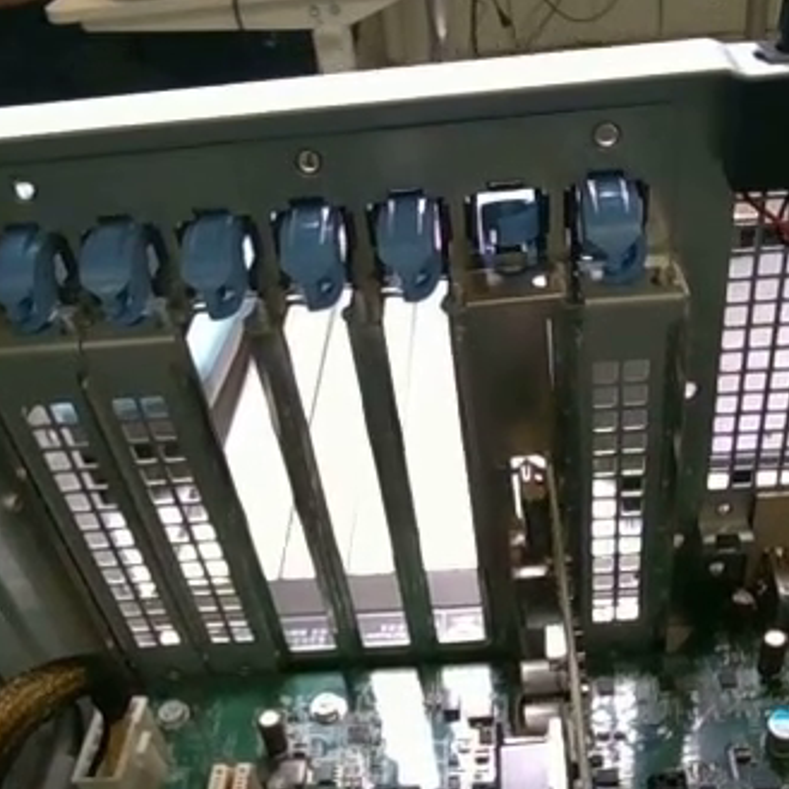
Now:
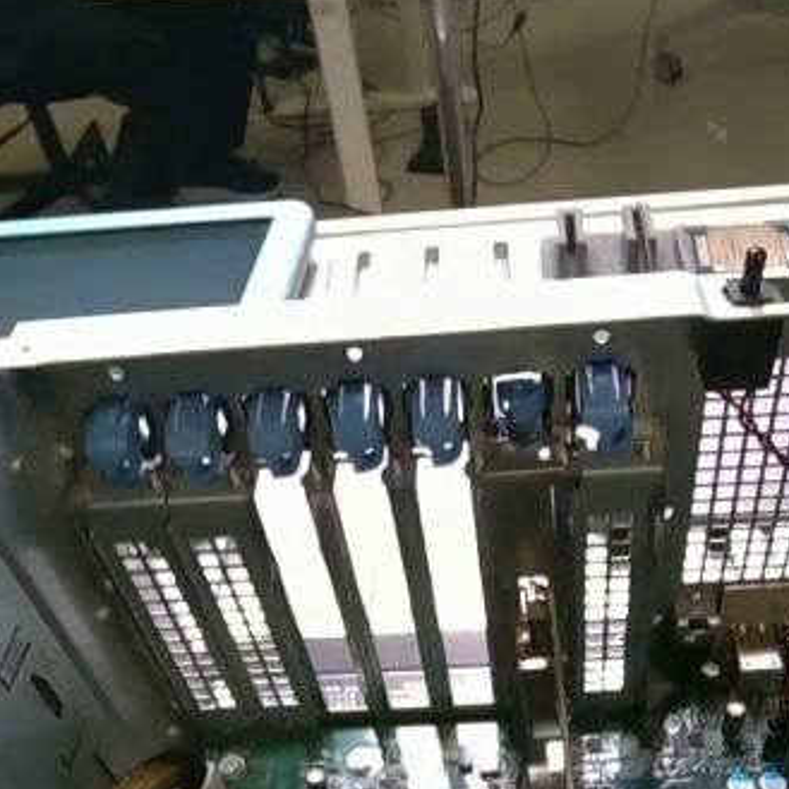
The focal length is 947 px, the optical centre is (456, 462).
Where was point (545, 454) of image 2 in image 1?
[540, 282]
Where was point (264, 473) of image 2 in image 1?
[202, 318]
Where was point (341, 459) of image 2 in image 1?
[295, 300]
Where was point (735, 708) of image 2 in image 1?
[774, 638]
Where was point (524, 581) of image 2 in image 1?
[517, 462]
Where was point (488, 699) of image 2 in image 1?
[478, 636]
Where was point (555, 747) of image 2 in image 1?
[554, 631]
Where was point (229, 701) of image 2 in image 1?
[171, 636]
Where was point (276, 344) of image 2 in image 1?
[209, 117]
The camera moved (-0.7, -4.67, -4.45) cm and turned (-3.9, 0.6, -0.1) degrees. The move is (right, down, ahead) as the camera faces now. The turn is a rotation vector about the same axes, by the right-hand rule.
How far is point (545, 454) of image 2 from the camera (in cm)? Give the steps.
In image 1: (540, 282)
Lens distortion: small
Corrected for the turn = (540, 282) rotated by (3.9, -0.6, 0.1) degrees = (532, 215)
Disparity in y = 215 - 454 = -239 px
Pixels from centre = 215 - 462 = -247 px
Depth = (focal length * move down - pixels from centre * move ahead) / disparity = (947 * (-4.67) - (-247) * (-4.45)) / (-239) = (-4422.49 - 1099.15) / (-239) = -5521.64 / (-239) = 23.1 cm
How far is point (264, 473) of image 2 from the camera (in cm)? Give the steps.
In image 1: (202, 318)
Lens distortion: small
Corrected for the turn = (202, 318) rotated by (3.9, -0.6, 0.1) degrees = (188, 250)
Disparity in y = 250 - 473 = -223 px
Pixels from centre = 250 - 462 = -212 px
Depth = (focal length * move down - pixels from centre * move ahead) / disparity = (947 * (-4.67) - (-212) * (-4.45)) / (-223) = (-4422.49 - 943.4) / (-223) = -5365.89 / (-223) = 24.1 cm
